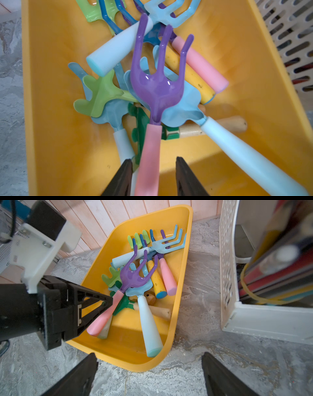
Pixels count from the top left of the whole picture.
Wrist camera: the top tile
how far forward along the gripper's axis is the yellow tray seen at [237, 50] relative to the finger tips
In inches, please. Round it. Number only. 3
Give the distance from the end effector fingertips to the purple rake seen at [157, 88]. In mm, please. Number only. 64
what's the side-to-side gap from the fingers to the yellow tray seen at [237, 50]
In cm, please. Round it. right 10
